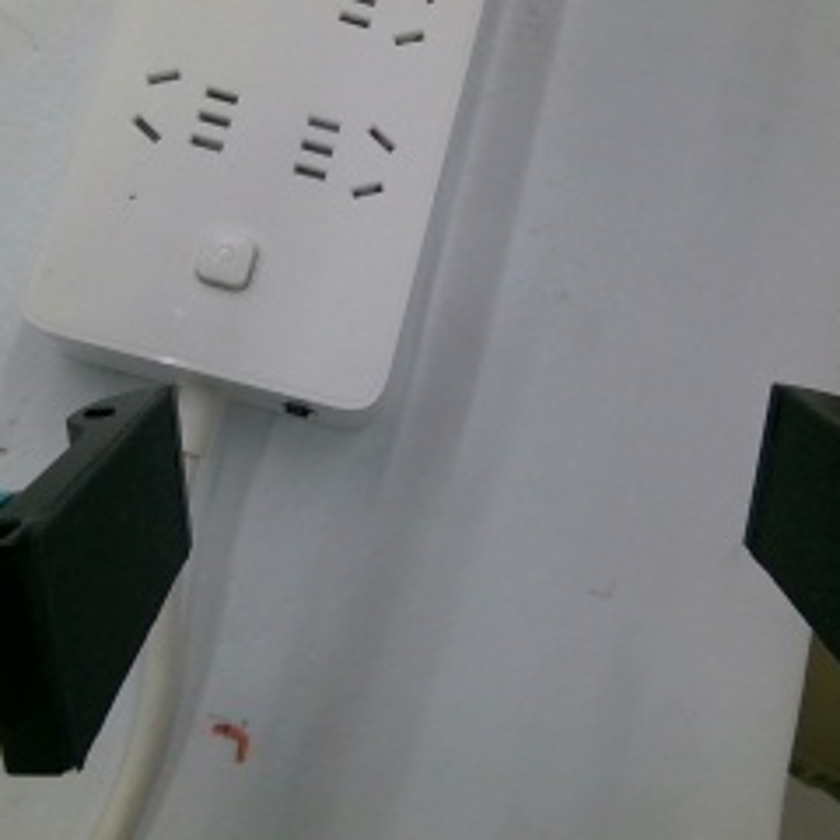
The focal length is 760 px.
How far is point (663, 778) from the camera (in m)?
0.20
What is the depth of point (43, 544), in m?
0.07
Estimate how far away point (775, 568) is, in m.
0.10
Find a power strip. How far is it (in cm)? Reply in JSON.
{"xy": [239, 236], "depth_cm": 17.5}
